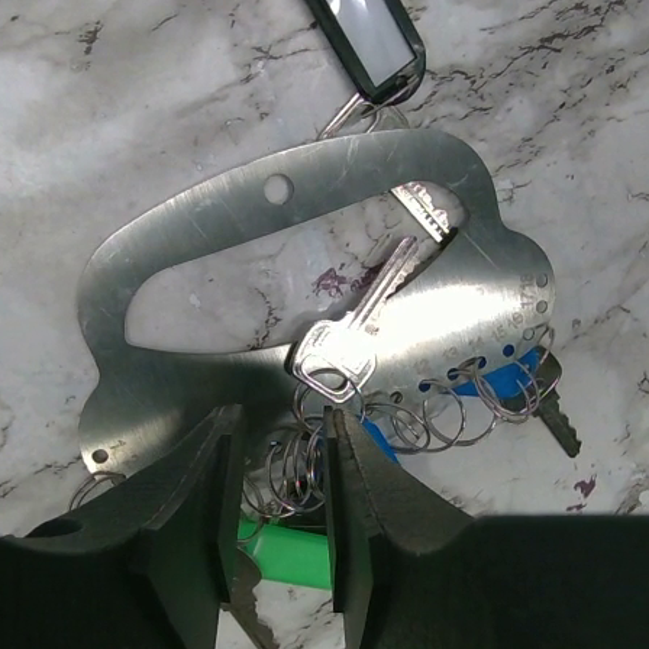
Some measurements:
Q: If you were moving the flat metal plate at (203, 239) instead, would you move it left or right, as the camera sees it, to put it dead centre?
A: right
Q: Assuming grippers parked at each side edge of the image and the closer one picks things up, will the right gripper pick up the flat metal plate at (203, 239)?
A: no
